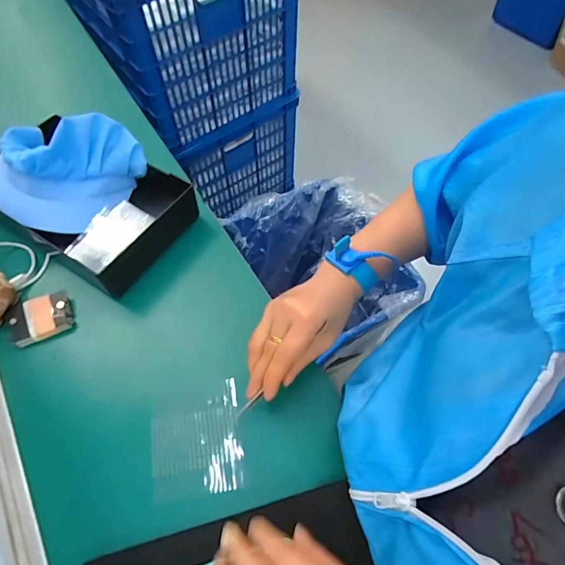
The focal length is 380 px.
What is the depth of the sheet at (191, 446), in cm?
38.6
